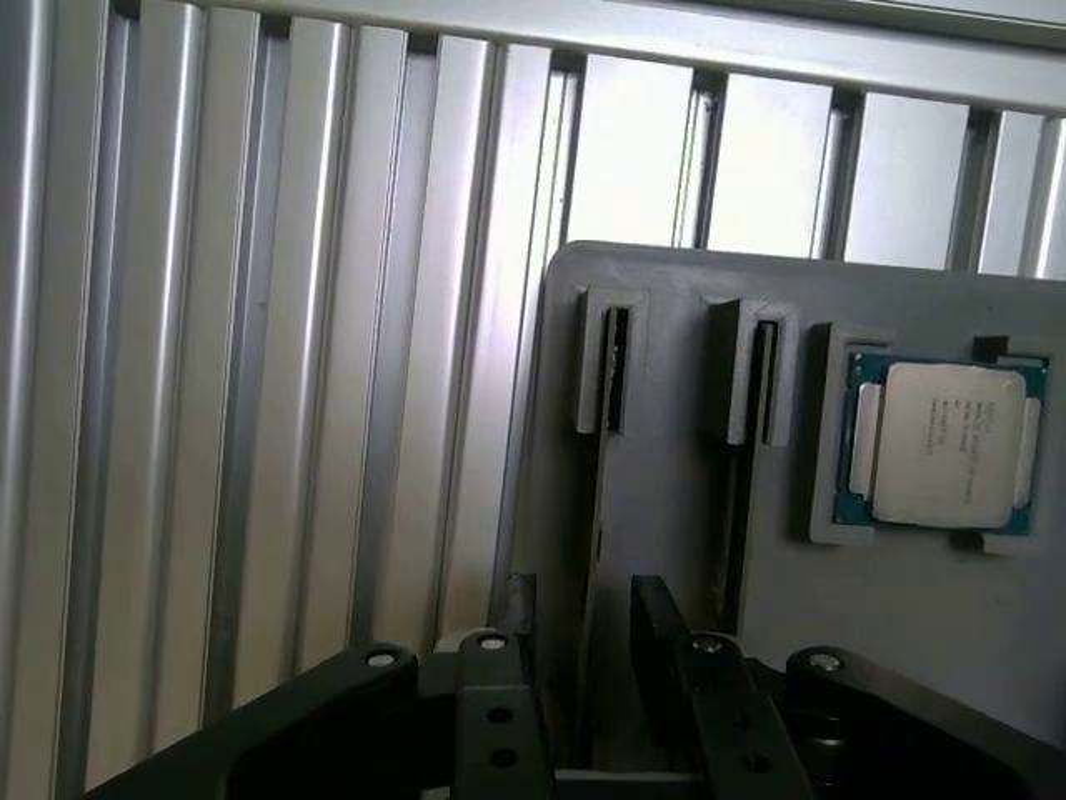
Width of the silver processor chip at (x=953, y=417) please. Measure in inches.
around 1.5 in
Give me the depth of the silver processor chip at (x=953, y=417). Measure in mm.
around 166 mm
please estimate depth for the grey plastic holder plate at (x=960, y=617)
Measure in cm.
around 18.4 cm
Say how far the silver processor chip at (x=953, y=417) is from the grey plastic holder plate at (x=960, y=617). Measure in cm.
around 6.1 cm
